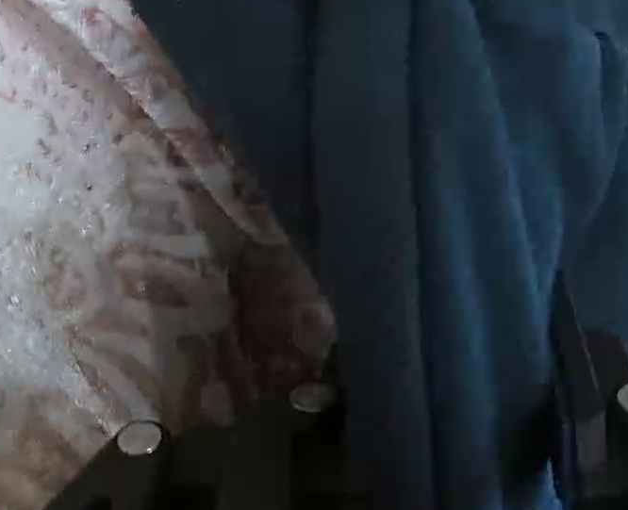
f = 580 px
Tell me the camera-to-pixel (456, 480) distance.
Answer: 8.6cm
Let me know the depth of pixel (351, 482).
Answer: 8.1cm
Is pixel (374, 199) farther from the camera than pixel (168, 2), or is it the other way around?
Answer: pixel (168, 2)
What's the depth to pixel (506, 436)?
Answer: 9.0cm
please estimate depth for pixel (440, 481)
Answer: 8.6cm
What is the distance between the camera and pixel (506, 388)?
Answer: 9.1cm
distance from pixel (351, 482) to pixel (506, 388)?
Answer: 3.0cm
